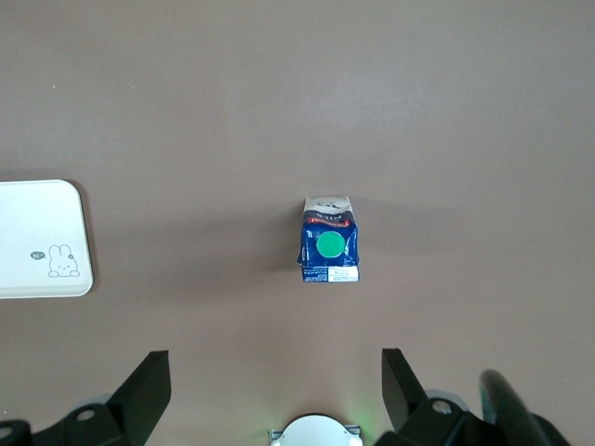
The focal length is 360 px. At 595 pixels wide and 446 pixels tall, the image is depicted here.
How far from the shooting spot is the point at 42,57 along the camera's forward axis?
1.970 ft

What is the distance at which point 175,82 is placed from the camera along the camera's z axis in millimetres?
602

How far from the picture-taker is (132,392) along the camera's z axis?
0.383ft

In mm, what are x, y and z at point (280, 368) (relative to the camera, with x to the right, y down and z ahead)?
(-38, 284, 708)

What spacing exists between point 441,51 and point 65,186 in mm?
686

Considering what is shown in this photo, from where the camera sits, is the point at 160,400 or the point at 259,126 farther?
the point at 259,126

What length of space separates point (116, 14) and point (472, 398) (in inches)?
37.49

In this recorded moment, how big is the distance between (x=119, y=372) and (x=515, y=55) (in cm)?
92.7

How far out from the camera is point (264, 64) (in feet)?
1.941

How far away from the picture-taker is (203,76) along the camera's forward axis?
0.599m

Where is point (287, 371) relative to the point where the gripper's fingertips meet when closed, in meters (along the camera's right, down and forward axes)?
(-0.012, 0.231, 0.545)

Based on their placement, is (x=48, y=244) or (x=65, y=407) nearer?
(x=48, y=244)

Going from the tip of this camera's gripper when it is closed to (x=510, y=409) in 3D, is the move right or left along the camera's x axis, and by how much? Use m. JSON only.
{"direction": "right", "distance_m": 0.094}

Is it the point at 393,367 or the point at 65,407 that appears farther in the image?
the point at 65,407

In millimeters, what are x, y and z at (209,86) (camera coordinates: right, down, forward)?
(-151, -231, 602)

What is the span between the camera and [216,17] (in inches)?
22.78

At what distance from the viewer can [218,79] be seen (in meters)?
0.599

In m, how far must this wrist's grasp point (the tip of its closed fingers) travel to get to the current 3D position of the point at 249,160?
0.499

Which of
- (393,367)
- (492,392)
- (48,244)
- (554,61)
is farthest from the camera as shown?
(48,244)

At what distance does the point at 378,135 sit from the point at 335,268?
0.277 m

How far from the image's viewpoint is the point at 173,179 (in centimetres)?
63.7

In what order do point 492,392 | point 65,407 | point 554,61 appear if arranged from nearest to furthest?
point 492,392 < point 554,61 < point 65,407

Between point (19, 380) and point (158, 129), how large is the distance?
0.600m

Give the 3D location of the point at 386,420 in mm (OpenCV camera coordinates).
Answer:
(176, 399, 726)

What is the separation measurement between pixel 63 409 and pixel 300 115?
76.9 centimetres

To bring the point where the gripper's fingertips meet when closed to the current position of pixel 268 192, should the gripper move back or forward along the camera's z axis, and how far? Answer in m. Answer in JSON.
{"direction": "forward", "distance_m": 0.473}

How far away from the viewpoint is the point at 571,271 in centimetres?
64.8
